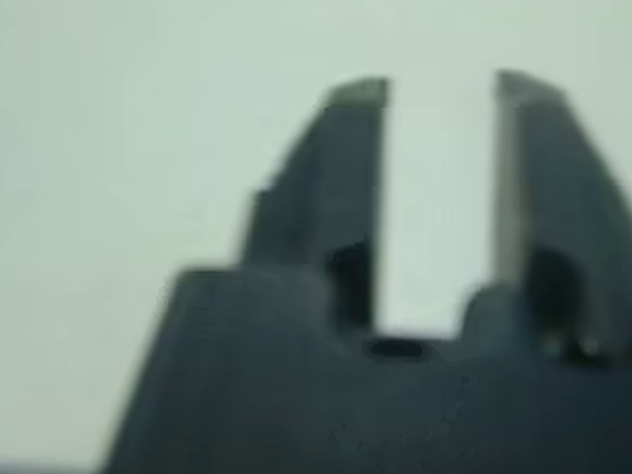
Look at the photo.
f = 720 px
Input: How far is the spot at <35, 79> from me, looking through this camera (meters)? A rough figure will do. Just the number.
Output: 0.35
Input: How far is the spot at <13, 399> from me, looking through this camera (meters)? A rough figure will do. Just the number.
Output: 0.23
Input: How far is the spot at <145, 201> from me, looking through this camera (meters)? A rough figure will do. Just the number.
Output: 0.29
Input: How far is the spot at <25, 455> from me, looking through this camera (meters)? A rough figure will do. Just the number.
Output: 0.22
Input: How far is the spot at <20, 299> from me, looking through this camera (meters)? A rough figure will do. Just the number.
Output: 0.26
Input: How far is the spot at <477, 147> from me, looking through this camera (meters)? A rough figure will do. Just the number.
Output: 0.30
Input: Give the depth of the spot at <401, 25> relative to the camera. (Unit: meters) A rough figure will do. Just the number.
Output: 0.38
